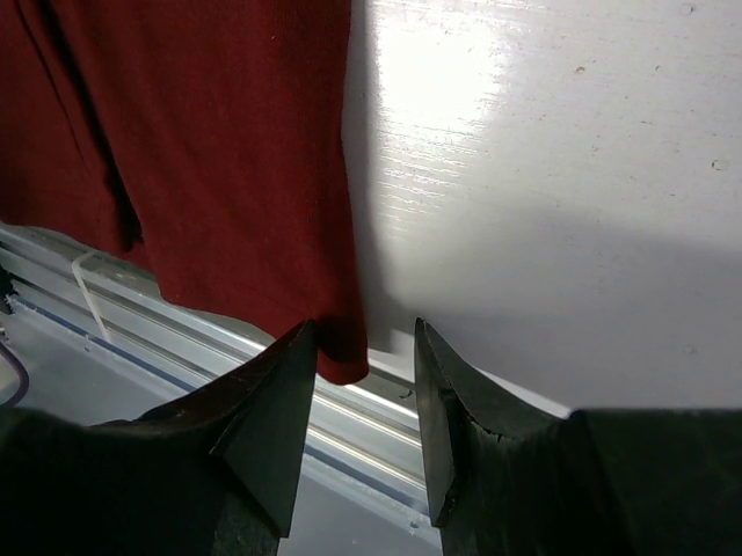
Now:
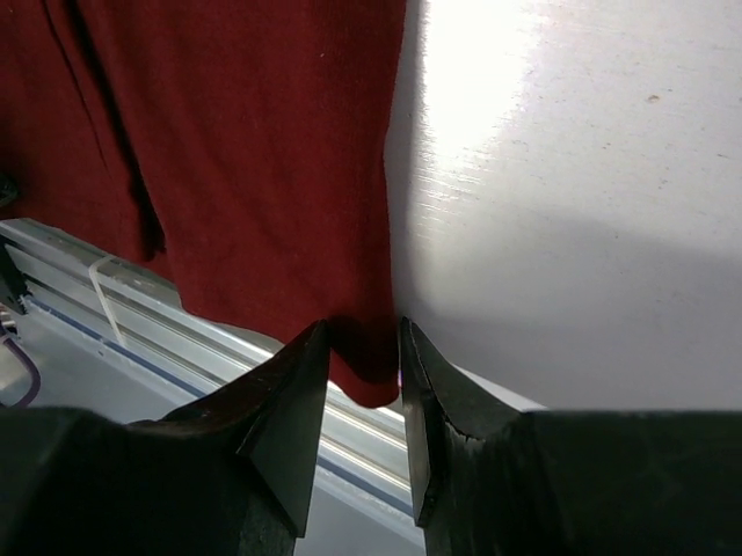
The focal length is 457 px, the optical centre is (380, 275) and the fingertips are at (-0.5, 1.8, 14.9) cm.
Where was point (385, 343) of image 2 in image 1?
[354, 323]
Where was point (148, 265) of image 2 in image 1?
[127, 257]
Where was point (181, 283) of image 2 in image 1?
[159, 272]
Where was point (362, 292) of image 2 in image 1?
[326, 271]
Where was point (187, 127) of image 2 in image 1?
[158, 117]
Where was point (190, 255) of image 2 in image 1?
[166, 244]
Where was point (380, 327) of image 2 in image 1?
[349, 307]
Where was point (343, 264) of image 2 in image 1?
[310, 244]
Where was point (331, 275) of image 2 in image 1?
[300, 256]
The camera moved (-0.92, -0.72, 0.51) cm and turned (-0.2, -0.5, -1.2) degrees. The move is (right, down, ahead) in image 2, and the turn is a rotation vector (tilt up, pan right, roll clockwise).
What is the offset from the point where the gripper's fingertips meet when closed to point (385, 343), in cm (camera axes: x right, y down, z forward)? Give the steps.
Match in image 1: (354, 323)
Lens distortion: small
Corrected for the turn = (354, 323) rotated by (0.2, 0.5, 1.2) degrees = (357, 321)
Shift in x = 357 − 385 = -28 px
Pixels from centre = 357 − 380 = -23 px
Depth = (focal length × move right − pixels from centre × move ahead) ÷ shift = (457 × (-0.92) − (-23) × 0.51) ÷ (-28) = (-420.44 − (-11.73)) ÷ (-28) = -408.71 ÷ (-28) = 14.6 cm
Right of the camera = (x − centre x) × depth ÷ focal length = (385 − 380) × 14.6 ÷ 457 = 0.2 cm
Down from the camera = (y − centre y) × depth ÷ focal length = (343 − 275) × 14.6 ÷ 457 = 2.2 cm
From the fingertips = (right, down, depth) − fingertips = (0.2, 2.2, 14.6) − (-0.5, 1.8, 14.9) = (0.7, 0.4, -0.3) cm
Is that point where the fingertips would close? yes
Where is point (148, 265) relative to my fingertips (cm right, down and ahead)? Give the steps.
Match in image 1: (127, 257)
Lens distortion: small
Corrected for the turn = (127, 257) rotated by (0.2, 0.5, 1.2) degrees = (133, 250)
Shift in x = 133 − 148 = -15 px
Pixels from centre = 133 − 380 = -247 px
Depth = (focal length × move right − pixels from centre × move ahead) ÷ shift = (457 × (-0.92) − (-247) × 0.51) ÷ (-15) = (-420.44 − (-125.97)) ÷ (-15) = -294.47 ÷ (-15) = 19.6 cm
Right of the camera = (x − centre x) × depth ÷ focal length = (148 − 380) × 19.6 ÷ 457 = -10.0 cm
Down from the camera = (y − centre y) × depth ÷ focal length = (265 − 275) × 19.6 ÷ 457 = -0.4 cm
From the fingertips = (right, down, depth) − fingertips = (-10.0, -0.4, 19.6) − (-0.5, 1.8, 14.9) = (-9.5, -2.2, 4.7) cm
Is that point where the fingertips would close? no
